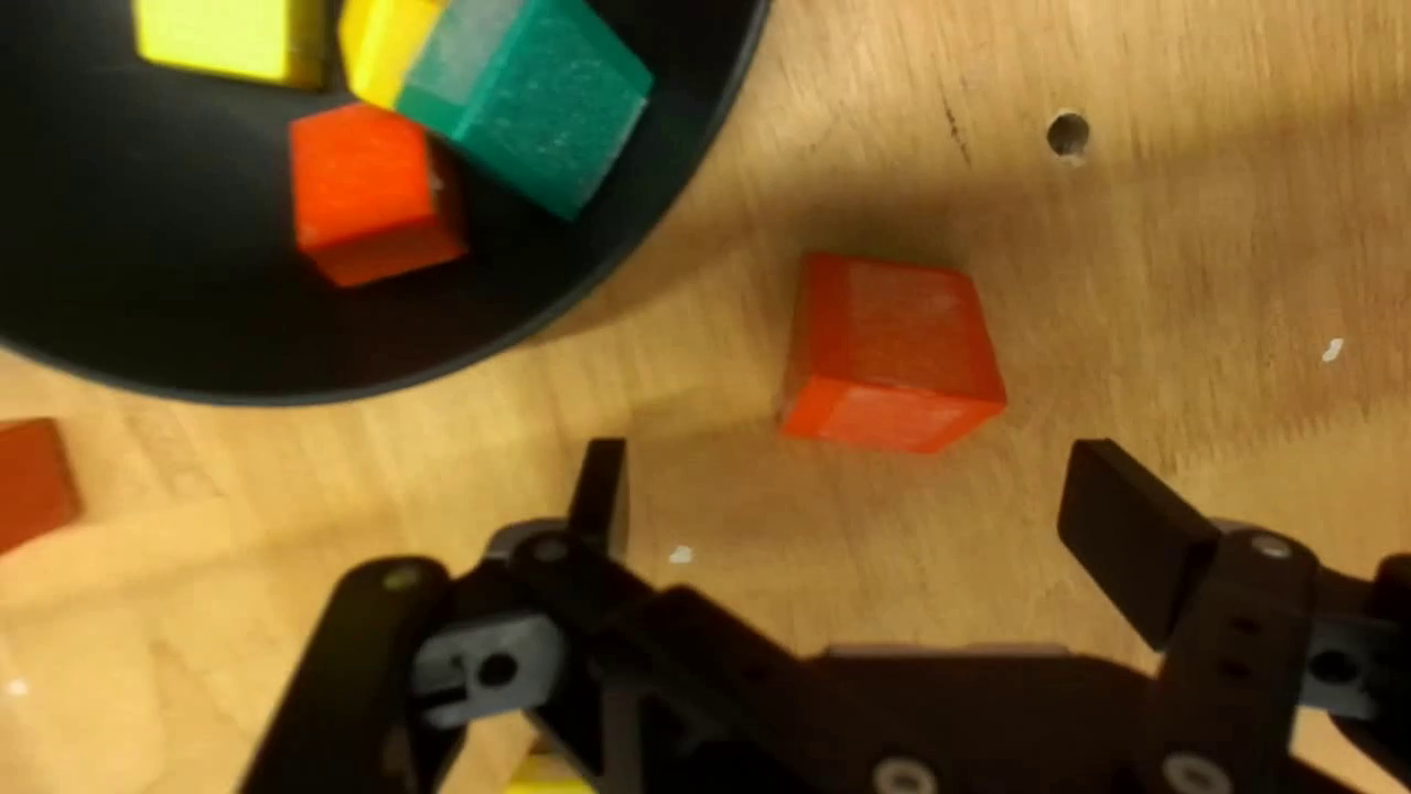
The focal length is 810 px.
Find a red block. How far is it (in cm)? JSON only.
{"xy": [898, 341], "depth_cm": 17.0}
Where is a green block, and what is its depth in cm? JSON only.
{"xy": [551, 110], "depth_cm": 15.1}
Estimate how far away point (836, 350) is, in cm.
16.6
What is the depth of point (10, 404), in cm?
20.1
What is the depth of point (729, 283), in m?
0.196
